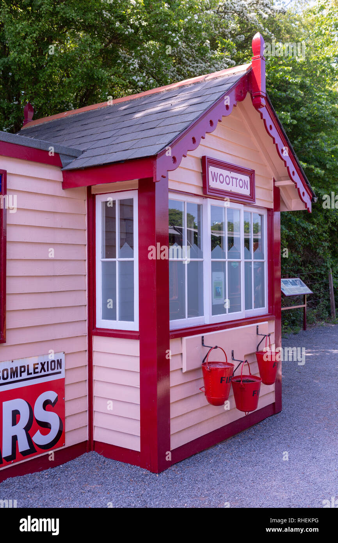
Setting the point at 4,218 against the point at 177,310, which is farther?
the point at 177,310

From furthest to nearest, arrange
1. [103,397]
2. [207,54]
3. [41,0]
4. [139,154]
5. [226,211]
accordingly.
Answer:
[207,54], [41,0], [226,211], [103,397], [139,154]

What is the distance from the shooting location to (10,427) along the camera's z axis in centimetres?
371

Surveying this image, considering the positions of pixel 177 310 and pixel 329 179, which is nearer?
pixel 177 310

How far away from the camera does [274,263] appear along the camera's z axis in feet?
20.1

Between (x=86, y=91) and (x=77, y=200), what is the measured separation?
294 inches

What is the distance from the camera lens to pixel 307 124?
1209 cm

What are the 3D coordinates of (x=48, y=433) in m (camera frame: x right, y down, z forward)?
(-1.11, 1.49, 4.00)

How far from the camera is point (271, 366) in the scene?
206 inches

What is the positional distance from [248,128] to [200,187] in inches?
56.5

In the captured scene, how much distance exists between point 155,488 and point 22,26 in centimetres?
895

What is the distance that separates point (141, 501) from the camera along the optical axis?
3443 millimetres

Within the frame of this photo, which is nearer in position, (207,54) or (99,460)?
(99,460)

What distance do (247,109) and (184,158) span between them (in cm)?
146

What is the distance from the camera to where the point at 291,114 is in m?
11.8

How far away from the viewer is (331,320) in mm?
14531

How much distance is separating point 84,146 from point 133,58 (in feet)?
23.5

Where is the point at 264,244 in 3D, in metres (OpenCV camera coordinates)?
(1.33, -0.37, 6.06)

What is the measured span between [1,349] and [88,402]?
3.77ft

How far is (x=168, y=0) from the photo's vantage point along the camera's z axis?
11.1 metres

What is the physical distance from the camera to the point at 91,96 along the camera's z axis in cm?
1076

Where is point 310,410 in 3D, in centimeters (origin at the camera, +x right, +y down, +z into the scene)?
(200, 196, 612)

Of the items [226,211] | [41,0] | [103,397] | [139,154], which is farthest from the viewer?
[41,0]
